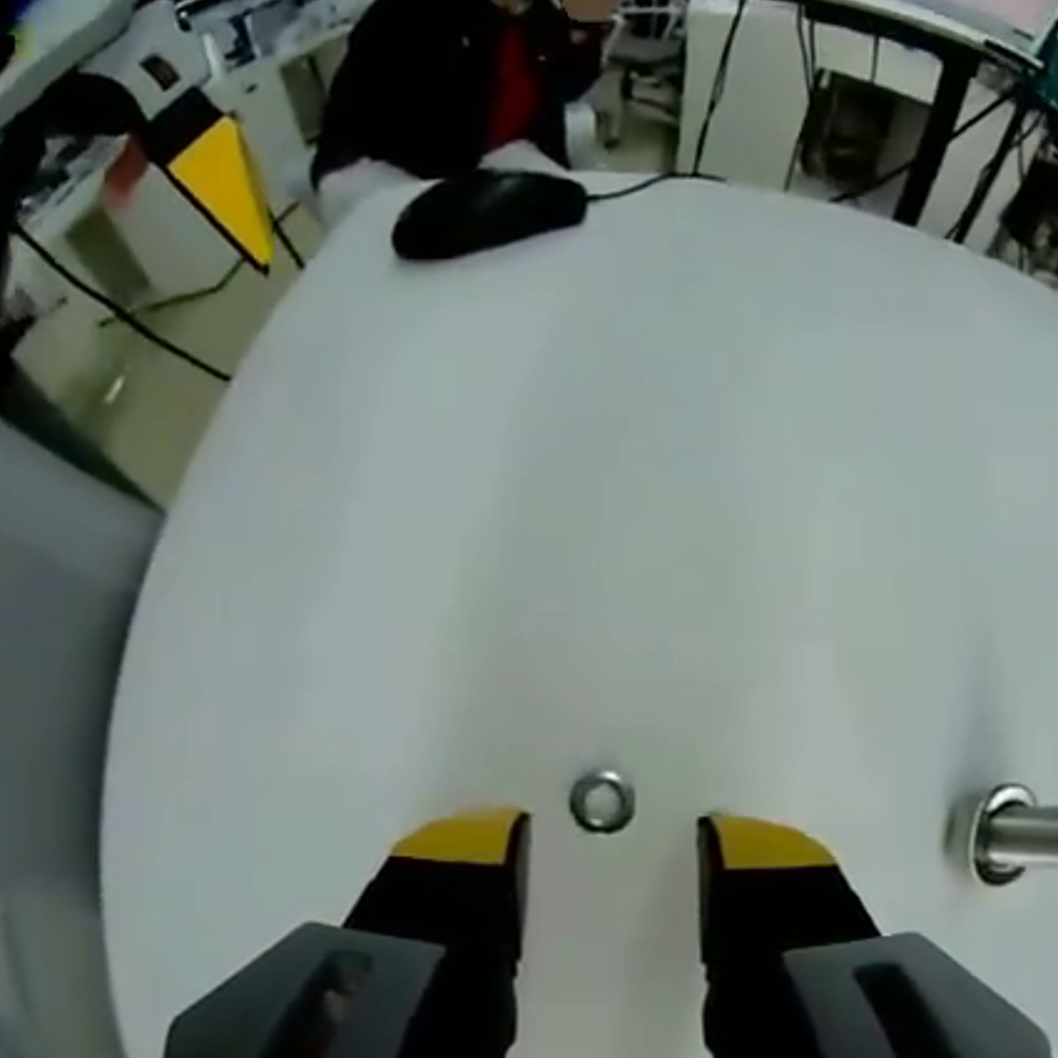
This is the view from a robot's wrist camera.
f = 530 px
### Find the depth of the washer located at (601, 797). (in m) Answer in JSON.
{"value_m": 0.146}

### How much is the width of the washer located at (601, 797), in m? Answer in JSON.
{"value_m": 0.019}

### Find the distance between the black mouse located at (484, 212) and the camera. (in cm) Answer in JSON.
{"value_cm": 21.6}

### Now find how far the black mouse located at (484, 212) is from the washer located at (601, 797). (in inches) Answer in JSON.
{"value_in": 10.6}

